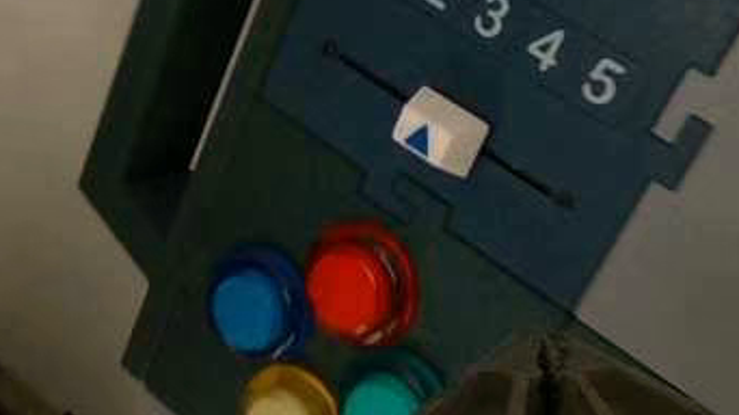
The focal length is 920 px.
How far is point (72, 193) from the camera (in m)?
0.398
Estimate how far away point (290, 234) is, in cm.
24.1
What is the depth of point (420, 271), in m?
0.226
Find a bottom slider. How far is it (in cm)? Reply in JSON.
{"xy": [439, 132], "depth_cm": 20.1}
